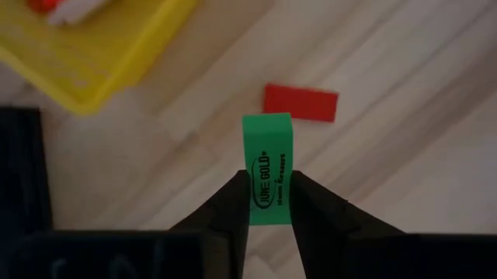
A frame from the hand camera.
Prompt: If the lens is focused on the green eraser at column 267, row 174, should I tell the photographer to turn the focus farther or nearer to sharpen the red eraser at column 300, row 102?
Response: Farther

Prompt: To stretch a string straight from the camera to one object, which needs the shorter string, the green eraser at column 267, row 174 or the red eraser at column 300, row 102?
Response: The green eraser

Prompt: If you pan a magnifier upward starting at the photo's bottom edge, which of the red eraser at column 300, row 102 or the green eraser at column 267, row 174 does it pass over first?
Response: The green eraser

Prompt: With image rows numbered from the top starting at zero, is the row number of the green eraser at column 267, row 174 smaller than that of the red eraser at column 300, row 102?
Response: No

